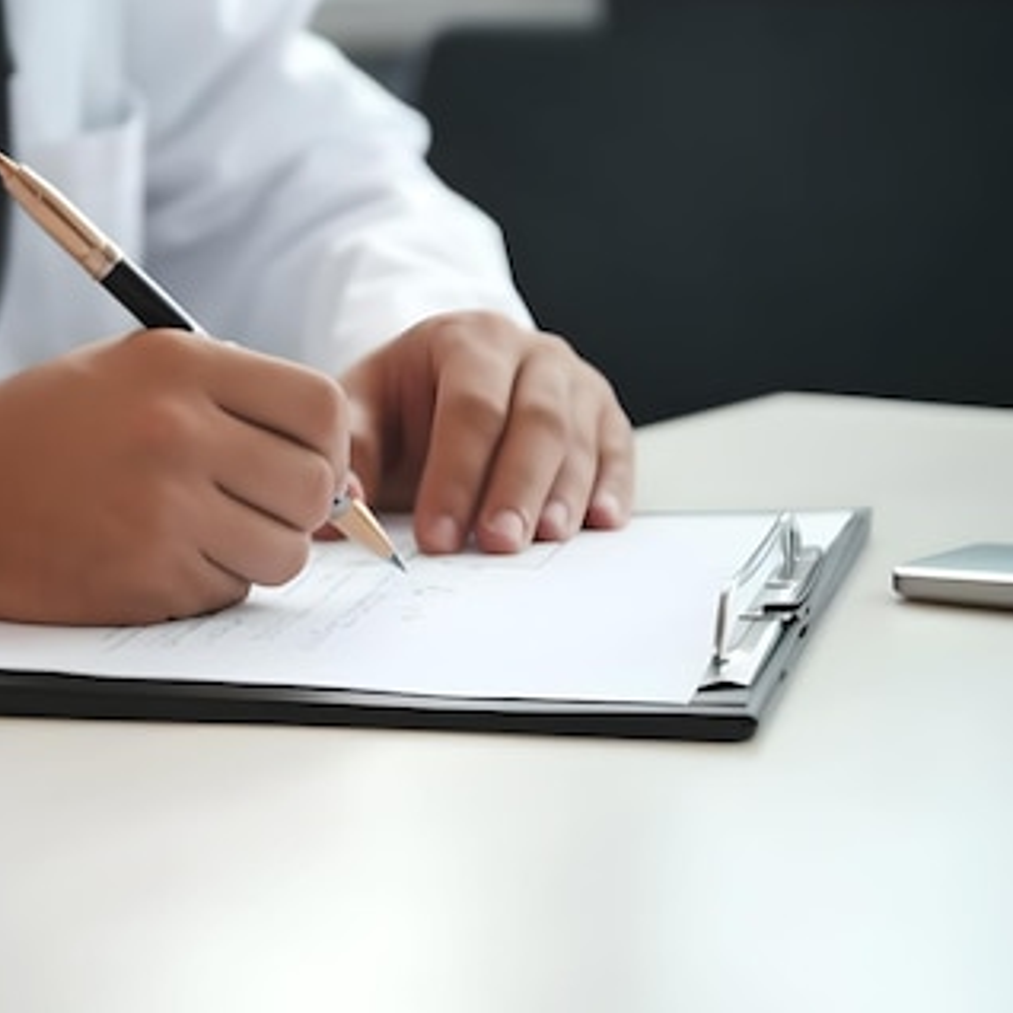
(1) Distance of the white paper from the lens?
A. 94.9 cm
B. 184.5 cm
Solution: A
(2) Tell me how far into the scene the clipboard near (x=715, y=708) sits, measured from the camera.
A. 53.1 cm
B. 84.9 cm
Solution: B
